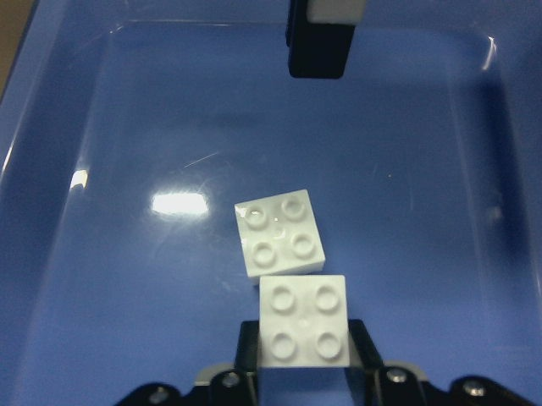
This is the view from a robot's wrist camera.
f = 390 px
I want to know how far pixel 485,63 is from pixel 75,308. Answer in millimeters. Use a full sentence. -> The vector from pixel 485,63 to pixel 75,308 has a length of 237 mm.
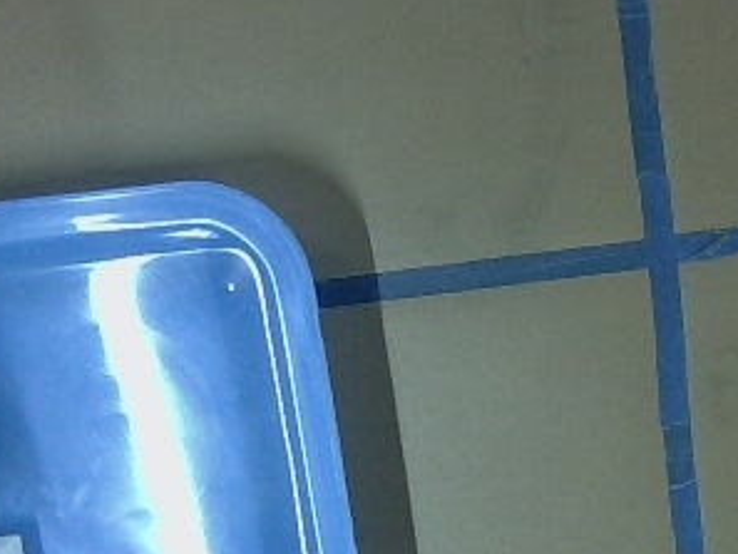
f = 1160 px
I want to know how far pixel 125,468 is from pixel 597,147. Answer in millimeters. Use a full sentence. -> The vector from pixel 125,468 to pixel 597,147 has a length of 206 mm.
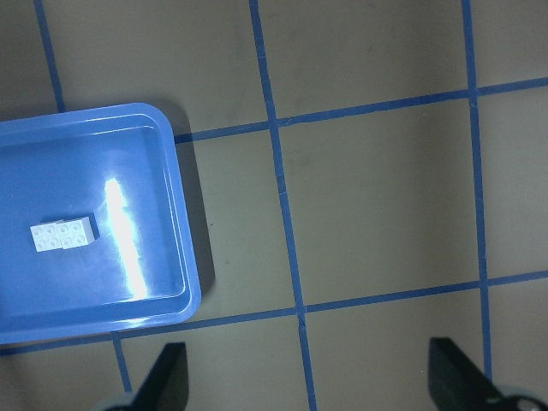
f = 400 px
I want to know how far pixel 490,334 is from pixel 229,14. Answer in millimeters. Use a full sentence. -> The vector from pixel 490,334 to pixel 229,14 has a length of 519 mm.
